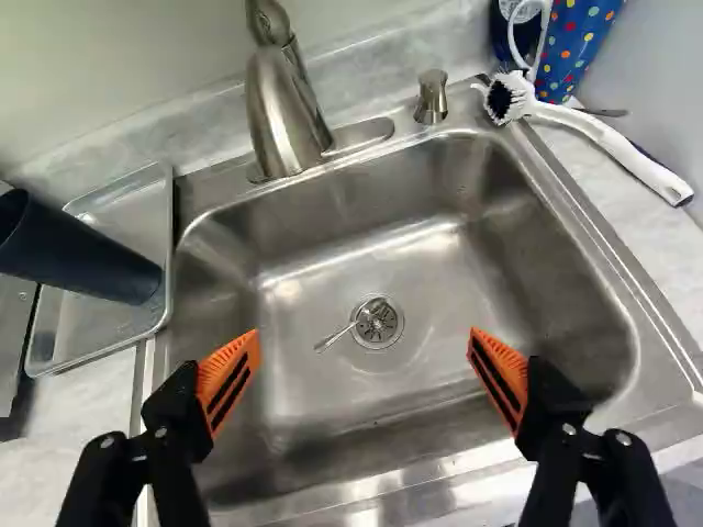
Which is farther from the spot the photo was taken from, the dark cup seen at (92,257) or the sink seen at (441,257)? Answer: the sink
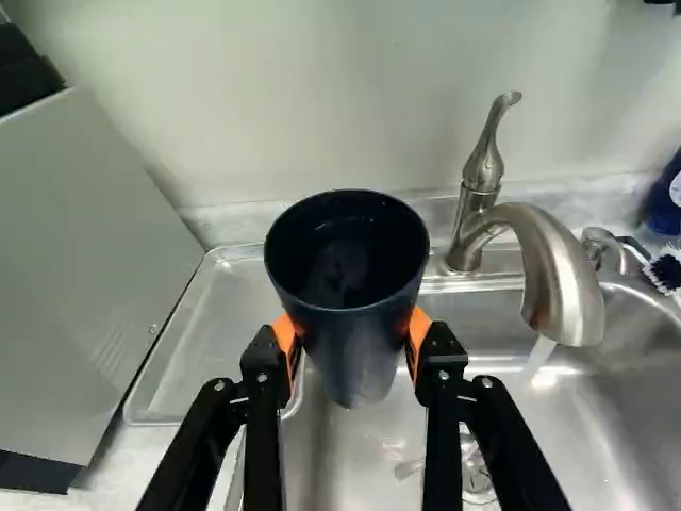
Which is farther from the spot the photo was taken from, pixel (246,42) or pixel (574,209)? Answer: pixel (574,209)
